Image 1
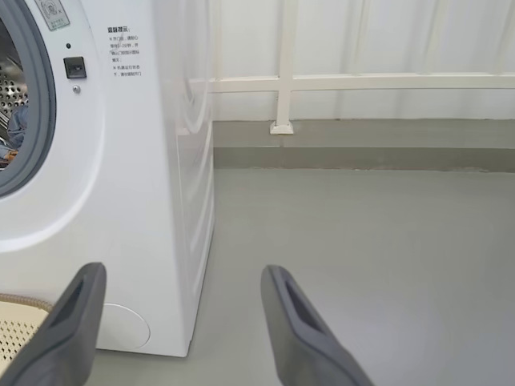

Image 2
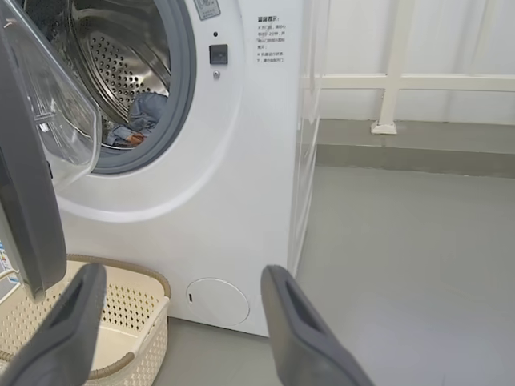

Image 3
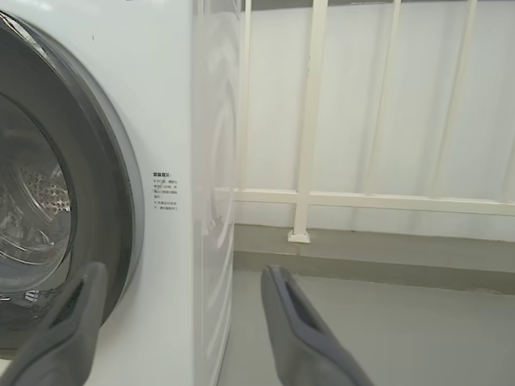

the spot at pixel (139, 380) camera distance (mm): 515
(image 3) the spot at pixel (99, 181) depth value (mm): 403
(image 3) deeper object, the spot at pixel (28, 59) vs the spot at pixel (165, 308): spot at pixel (165, 308)
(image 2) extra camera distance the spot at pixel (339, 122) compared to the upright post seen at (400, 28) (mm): 188
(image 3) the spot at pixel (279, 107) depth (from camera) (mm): 1181
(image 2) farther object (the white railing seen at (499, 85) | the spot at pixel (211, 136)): white railing seen at (499, 85)
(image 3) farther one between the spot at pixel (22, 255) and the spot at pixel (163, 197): spot at pixel (22, 255)
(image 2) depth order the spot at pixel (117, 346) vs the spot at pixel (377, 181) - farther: spot at pixel (377, 181)
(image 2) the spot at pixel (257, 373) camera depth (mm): 585
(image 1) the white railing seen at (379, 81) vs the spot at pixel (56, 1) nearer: spot at pixel (56, 1)
